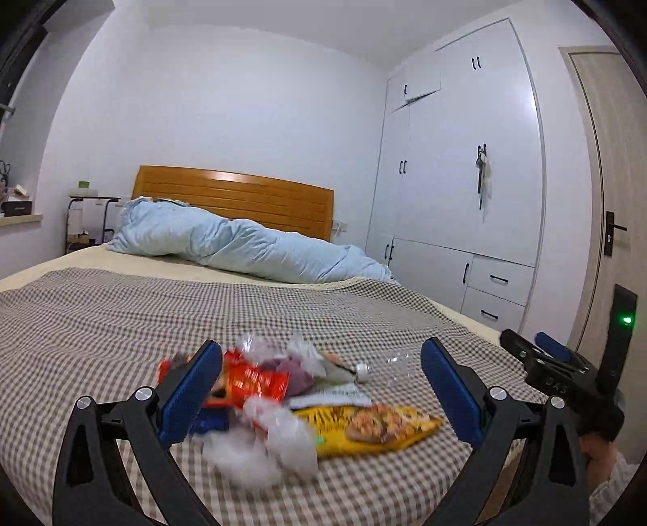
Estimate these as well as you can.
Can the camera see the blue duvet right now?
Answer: Yes.
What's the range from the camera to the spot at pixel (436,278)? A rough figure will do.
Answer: Roughly 1578 millimeters.
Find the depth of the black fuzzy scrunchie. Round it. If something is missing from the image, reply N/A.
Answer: N/A
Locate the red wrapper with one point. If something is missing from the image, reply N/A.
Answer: (255,380)
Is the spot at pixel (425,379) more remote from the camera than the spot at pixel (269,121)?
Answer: No.
